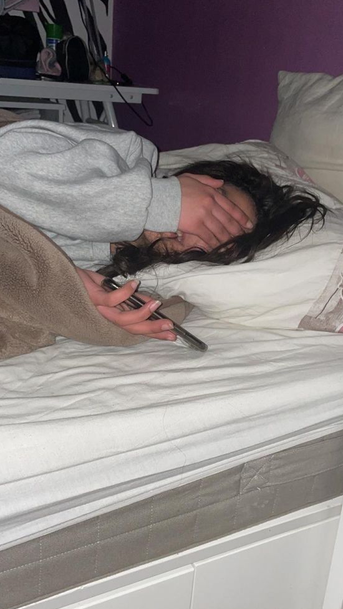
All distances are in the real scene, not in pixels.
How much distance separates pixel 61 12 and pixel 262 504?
2531 millimetres

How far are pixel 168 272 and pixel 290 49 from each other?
3.07 feet

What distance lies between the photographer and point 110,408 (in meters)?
0.69

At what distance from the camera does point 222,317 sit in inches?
35.7

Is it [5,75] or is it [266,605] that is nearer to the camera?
[266,605]

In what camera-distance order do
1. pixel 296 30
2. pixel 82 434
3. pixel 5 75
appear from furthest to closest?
pixel 5 75 → pixel 296 30 → pixel 82 434

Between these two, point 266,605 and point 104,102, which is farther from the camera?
point 104,102

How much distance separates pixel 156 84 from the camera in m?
2.37

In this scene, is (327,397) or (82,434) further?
(327,397)

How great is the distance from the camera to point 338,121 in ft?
3.55

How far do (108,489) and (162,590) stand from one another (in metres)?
0.16

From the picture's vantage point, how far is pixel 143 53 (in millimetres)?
2462

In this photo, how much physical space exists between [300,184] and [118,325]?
409 millimetres

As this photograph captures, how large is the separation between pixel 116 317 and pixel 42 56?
1.72 meters

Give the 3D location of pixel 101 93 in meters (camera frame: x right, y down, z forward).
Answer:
(-0.25, -0.76, 2.20)

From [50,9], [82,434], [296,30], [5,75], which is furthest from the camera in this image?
[50,9]

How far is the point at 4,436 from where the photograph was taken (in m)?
0.63

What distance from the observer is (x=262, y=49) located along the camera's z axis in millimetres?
1665

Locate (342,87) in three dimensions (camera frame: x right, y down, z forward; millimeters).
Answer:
(319, -405, 1144)

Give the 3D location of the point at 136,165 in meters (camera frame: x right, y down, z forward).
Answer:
(-0.05, -0.20, 0.90)

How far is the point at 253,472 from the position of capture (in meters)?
0.76

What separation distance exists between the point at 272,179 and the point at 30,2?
2074 millimetres

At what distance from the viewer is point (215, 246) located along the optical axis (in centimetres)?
95
